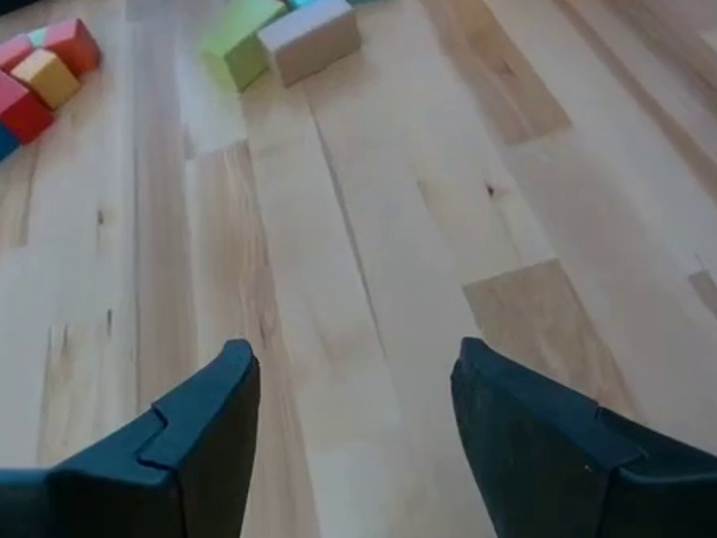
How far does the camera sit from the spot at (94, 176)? About 338 mm.
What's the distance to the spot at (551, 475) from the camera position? About 72 mm.
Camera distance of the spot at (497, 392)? About 86 mm.
